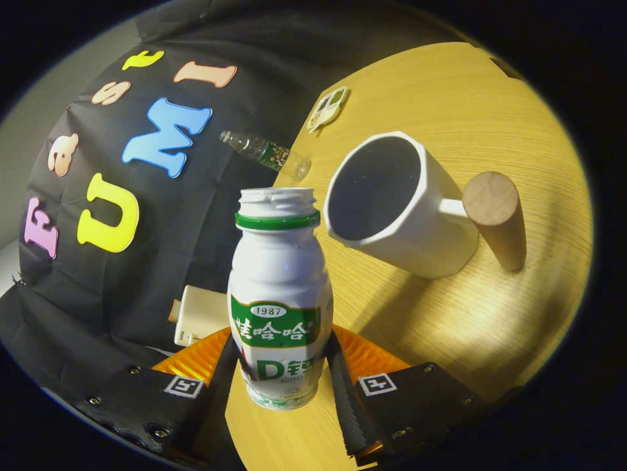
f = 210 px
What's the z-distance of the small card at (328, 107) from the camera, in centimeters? 47.4 centimeters
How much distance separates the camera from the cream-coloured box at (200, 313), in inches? 15.4 inches
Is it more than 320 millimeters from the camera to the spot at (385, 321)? nope
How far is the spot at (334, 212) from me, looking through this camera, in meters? 0.130 meters
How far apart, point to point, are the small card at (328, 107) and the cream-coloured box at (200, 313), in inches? 26.1 inches
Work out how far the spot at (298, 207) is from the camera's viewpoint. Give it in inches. 3.4 inches
